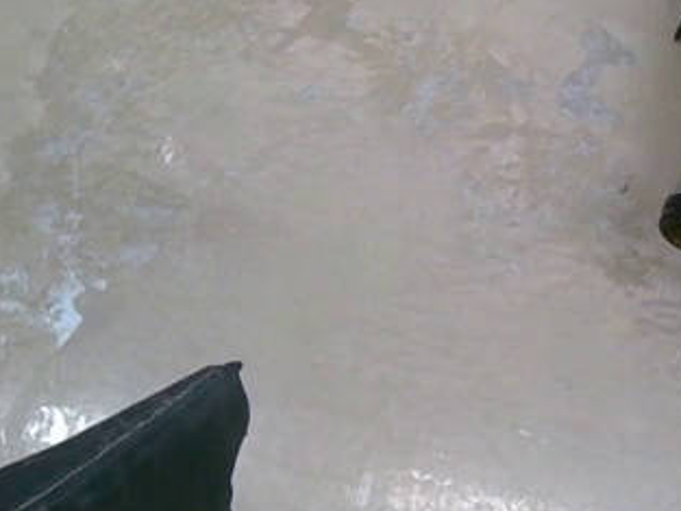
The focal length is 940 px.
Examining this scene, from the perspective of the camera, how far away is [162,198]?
0.432 metres

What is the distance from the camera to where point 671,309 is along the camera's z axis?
42.4 centimetres

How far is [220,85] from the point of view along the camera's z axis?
1.480ft

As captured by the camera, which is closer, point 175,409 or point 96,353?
point 175,409

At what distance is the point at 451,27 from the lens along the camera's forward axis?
467 mm

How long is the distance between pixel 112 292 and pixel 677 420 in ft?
0.822

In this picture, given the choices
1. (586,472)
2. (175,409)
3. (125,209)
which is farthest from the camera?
(125,209)

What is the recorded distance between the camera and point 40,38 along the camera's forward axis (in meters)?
0.455

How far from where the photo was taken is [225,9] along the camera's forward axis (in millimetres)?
464

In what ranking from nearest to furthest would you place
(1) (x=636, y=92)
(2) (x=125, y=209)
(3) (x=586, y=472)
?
(3) (x=586, y=472)
(2) (x=125, y=209)
(1) (x=636, y=92)

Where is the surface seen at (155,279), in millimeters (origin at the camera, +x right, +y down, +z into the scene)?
(-74, 10, 421)

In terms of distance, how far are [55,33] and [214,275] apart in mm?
134

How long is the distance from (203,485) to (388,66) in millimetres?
346

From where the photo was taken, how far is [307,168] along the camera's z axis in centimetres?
43.9

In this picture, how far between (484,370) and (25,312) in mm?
188

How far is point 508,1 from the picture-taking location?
0.474m

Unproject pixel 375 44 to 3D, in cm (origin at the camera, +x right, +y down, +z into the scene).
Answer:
(1.8, -10.3, 46.2)

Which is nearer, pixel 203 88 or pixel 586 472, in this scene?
pixel 586 472

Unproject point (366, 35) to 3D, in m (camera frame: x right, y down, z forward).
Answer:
(0.014, -0.107, 0.463)

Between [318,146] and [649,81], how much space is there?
0.173m

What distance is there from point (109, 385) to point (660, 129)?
27.9 cm

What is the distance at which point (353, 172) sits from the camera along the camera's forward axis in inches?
17.32

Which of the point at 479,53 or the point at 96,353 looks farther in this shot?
the point at 479,53
